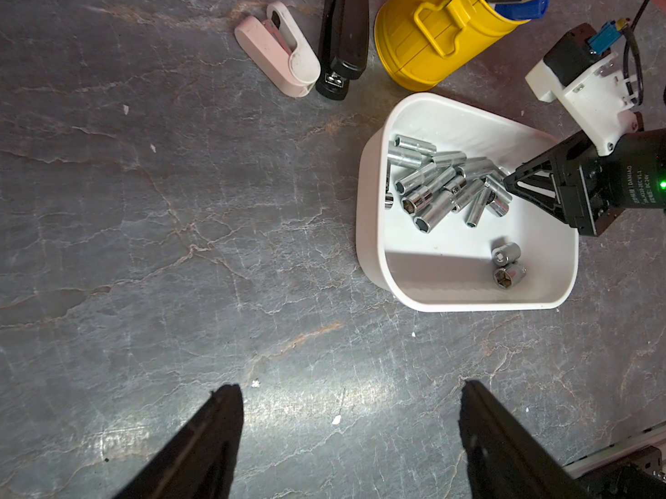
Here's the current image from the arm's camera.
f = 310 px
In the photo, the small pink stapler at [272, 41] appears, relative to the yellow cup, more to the left.
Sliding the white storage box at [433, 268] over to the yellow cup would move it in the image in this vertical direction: up.
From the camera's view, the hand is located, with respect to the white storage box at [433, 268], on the left.
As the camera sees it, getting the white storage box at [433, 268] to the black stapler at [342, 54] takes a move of 0.092m left, 0.169m up and 0.075m back.
